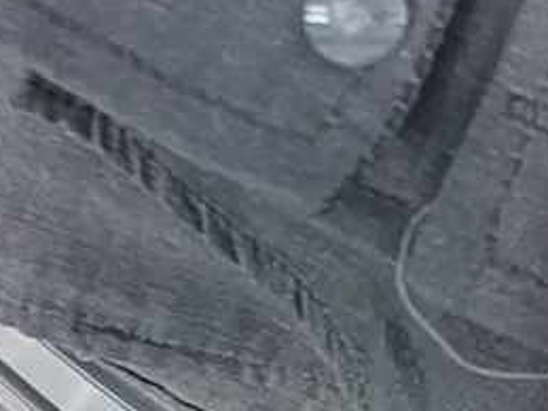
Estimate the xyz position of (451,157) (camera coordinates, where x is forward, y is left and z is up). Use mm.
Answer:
(77, -19, 5)

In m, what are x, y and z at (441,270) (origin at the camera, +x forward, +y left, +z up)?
(0.076, -0.018, -0.007)

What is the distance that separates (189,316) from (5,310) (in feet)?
0.107

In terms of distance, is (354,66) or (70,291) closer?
(354,66)

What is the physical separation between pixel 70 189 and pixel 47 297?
0.063 feet

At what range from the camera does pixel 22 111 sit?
0.115 metres

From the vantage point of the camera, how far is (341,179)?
0.078m

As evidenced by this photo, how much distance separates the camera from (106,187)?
11.5cm

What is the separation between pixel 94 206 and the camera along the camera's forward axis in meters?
0.116

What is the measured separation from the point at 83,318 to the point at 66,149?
0.094 feet

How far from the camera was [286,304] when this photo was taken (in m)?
0.108

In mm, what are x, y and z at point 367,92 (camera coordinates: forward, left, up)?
(77, -10, 12)

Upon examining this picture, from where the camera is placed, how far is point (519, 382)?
0.283 feet

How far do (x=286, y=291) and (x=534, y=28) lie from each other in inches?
2.11

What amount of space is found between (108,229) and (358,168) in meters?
0.054

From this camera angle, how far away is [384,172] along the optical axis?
7.8cm

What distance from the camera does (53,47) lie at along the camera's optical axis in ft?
0.272

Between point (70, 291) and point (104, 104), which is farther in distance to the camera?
point (70, 291)

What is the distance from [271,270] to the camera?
108 millimetres

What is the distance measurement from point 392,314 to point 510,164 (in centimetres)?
3.2

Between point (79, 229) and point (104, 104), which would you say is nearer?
point (104, 104)
